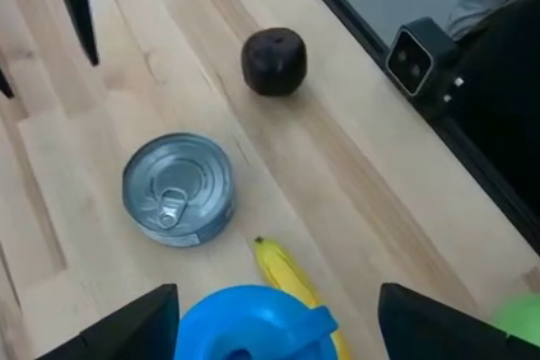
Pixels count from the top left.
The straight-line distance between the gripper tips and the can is 0.22 m.
